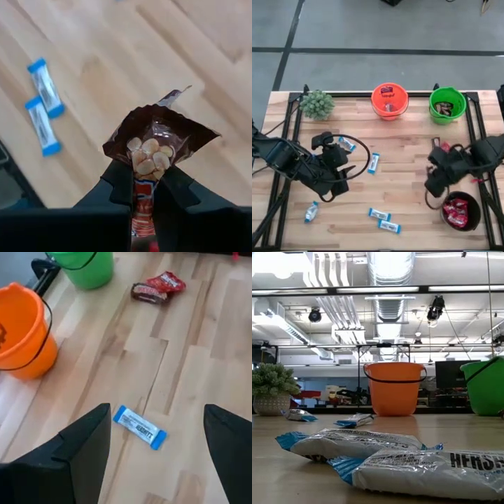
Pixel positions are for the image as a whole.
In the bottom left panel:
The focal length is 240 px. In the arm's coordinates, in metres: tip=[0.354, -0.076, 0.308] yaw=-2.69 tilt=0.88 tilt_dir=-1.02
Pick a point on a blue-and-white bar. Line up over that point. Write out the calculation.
Blue-and-white bar: at (139, 427)
Where the gripper would land: (167, 483)
Gap right in the picture ≈ -0.042 m
Gap up in the picture ≈ 0.088 m
Picture right, in the arm's axes = (cos(yaw), sin(yaw)) = (cos(-2.69), sin(-2.69)) = (-0.900, -0.436)
Picture up, in the arm's axes = (-sin(yaw), cos(yaw)) = (0.436, -0.900)
Move = gap right × picture right + gap up × picture up = -0.042 × (-0.900, -0.436) + 0.088 × (0.436, -0.900) = (0.076, -0.061) m
Goal = tip + move = (0.354, -0.076) + (0.076, -0.061) = (0.430, -0.137) m
Distance to move = √(0.076² + (-0.061)²) = 0.097 m
Lined up already (within 0.02 m)? 0.097 ≥ 0.02, so no
